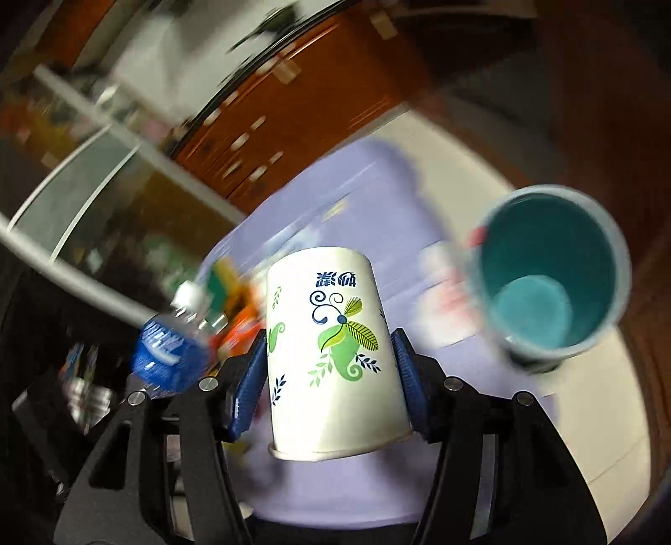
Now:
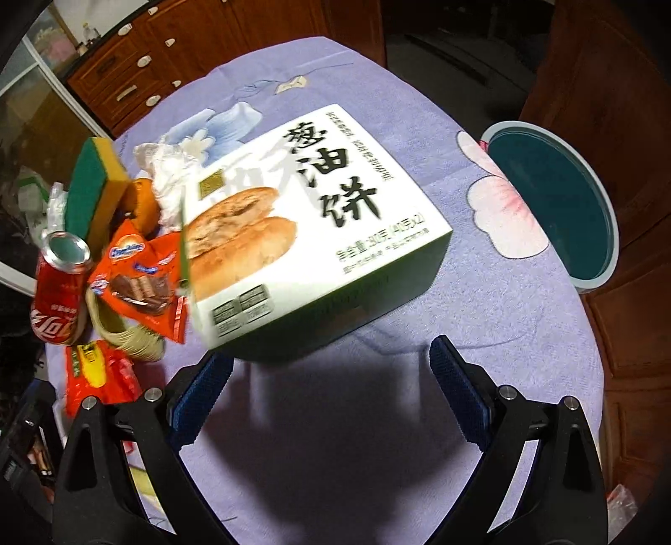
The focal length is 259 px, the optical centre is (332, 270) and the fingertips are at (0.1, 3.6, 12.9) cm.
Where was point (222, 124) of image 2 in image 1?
[299, 242]
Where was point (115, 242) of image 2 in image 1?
[240, 320]
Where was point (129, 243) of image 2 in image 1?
[248, 321]
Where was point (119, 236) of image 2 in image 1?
[242, 317]
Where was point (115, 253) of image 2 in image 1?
[240, 328]
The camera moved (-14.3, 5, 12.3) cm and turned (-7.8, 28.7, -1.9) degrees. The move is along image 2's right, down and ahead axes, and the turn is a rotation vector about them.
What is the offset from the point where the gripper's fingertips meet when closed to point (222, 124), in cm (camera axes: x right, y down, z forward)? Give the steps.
Same point in image 1: (299, 242)
Lens distortion: too large to triangulate
Depth ≈ 22.4 cm
Right of the camera ≈ -11.6 cm
Down from the camera ≈ -15.4 cm
From the fingertips = (right, down, depth) − fingertips = (-11.6, -15.4, 22.4) − (0.1, 3.6, 12.9) = (-11.7, -19.0, 9.5) cm
If I closed now, would that point be between the fingertips? no
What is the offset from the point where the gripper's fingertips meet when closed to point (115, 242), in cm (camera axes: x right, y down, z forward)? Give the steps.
Same point in image 1: (240, 320)
Lens distortion: too large to triangulate
Depth ≈ 14.6 cm
Right of the camera ≈ -16.7 cm
Down from the camera ≈ -2.1 cm
From the fingertips = (right, down, depth) − fingertips = (-16.7, -2.1, 14.6) − (0.1, 3.6, 12.9) = (-16.8, -5.7, 1.7) cm
If I closed now, would that point be between the fingertips? no
